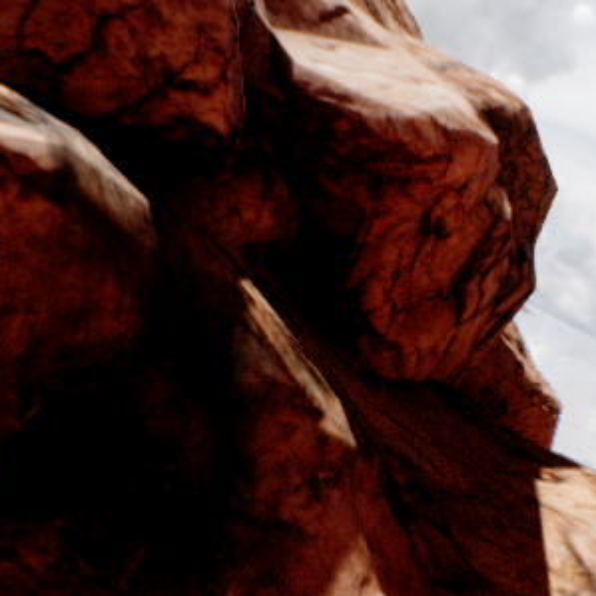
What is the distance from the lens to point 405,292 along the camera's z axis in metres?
15.0

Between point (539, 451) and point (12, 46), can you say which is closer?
point (12, 46)

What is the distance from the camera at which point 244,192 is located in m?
11.4

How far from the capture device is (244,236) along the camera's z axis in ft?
38.2

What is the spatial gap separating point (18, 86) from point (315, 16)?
27.4 ft

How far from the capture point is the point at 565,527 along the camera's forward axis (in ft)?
41.0

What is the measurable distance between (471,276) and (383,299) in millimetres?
3816

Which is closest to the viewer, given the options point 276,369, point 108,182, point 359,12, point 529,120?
point 108,182

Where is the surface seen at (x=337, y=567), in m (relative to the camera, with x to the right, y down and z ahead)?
(0.59, 3.93, 8.82)

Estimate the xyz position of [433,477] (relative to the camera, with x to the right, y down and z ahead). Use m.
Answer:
(2.56, 3.42, 11.75)

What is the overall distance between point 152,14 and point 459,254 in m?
9.02

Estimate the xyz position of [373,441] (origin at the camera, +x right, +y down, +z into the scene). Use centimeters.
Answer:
(130, 251, 1075)

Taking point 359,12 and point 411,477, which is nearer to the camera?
point 411,477

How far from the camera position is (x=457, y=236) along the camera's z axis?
15422mm

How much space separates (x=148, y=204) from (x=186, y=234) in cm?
82

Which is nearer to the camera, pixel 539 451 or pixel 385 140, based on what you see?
pixel 385 140

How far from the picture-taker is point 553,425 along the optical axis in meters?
25.2

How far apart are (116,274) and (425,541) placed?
6914 mm

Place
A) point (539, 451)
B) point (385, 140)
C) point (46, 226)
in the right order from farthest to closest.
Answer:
point (539, 451)
point (385, 140)
point (46, 226)

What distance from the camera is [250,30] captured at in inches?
506

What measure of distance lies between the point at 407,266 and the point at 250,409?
7.27m

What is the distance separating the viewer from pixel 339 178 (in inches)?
503

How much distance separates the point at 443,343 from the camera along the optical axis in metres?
16.6
